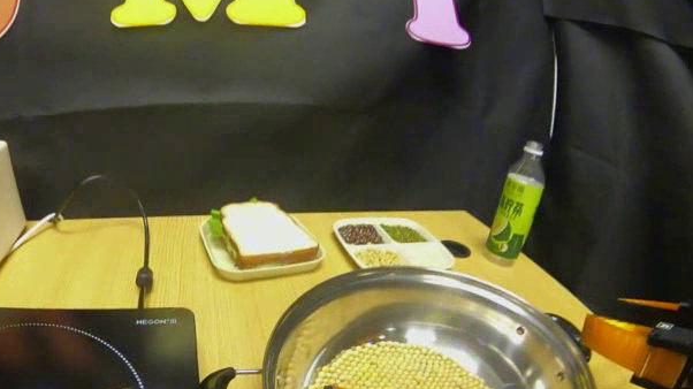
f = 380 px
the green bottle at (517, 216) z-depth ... 49.6 cm
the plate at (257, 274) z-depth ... 40.1 cm
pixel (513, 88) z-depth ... 83.4 cm
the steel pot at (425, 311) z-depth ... 32.4 cm
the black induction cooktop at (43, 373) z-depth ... 15.4 cm
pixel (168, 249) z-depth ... 44.3 cm
